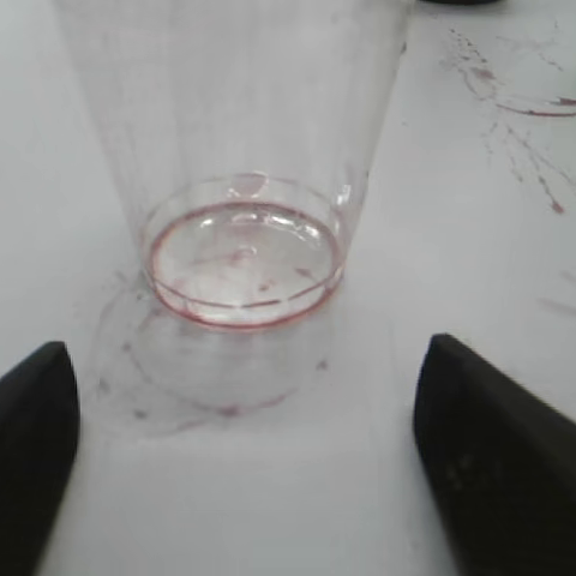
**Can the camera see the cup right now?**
Yes.

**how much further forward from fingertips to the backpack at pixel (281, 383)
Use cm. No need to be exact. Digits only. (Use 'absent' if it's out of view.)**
absent

